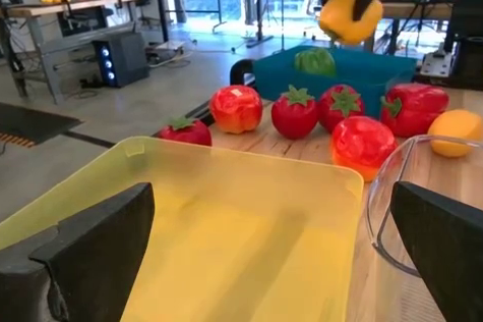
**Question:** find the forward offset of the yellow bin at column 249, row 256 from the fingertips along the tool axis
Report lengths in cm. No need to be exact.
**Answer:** 15

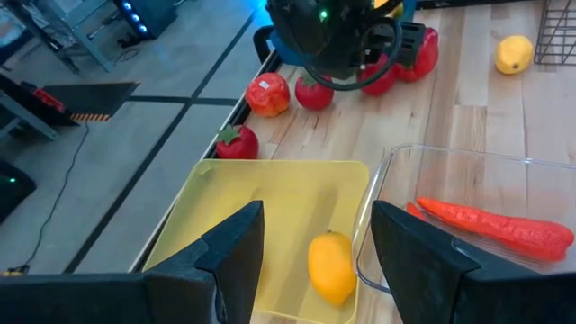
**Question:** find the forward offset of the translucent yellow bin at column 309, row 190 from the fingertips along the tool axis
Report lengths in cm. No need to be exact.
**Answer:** 29

